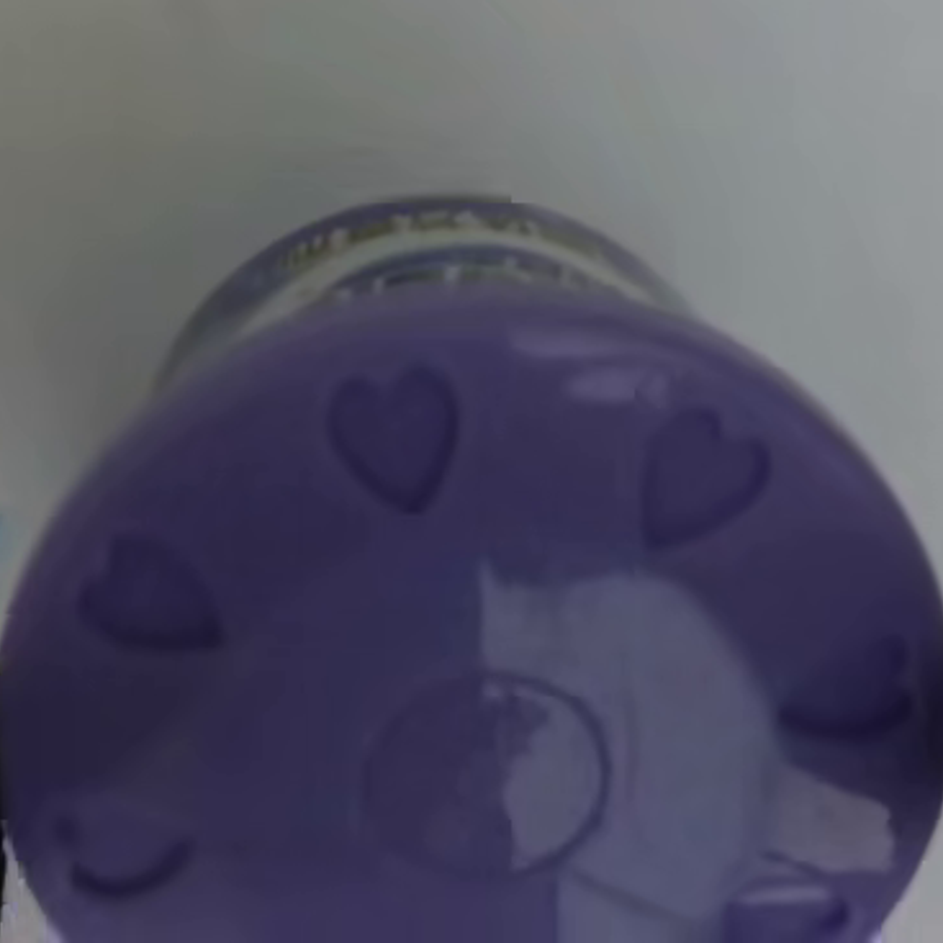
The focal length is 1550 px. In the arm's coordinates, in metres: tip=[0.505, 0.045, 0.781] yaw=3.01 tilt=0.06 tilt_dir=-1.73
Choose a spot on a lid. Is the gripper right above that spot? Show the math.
Lid: pixel (479, 818)
Spot straight below the gripper: (484, 716)
Error right in the picture: about -0.001 m
Error up in the picture: about -0.001 m
Picture right, in the arm's axes = (cos(yaw), sin(yaw)) = (cos(3.01), sin(3.01)) = (-0.991, 0.131)
Picture up, in the arm's axes = (-sin(yaw), cos(yaw)) = (-0.131, -0.991)
Move = error right * picture right + error up * picture up = -0.001 * (-0.991, 0.131) + (-0.001) * (-0.131, -0.991) = (0.001, 0.001) m
New position = tip + move = (0.505, 0.045) + (0.001, 0.001) = (0.506, 0.046) m
Distance to move = sqrt(0.001^2 + 0.001^2) = 0.001 m
Lined up (within 0.02 m)? 0.001 < 0.02, so yes
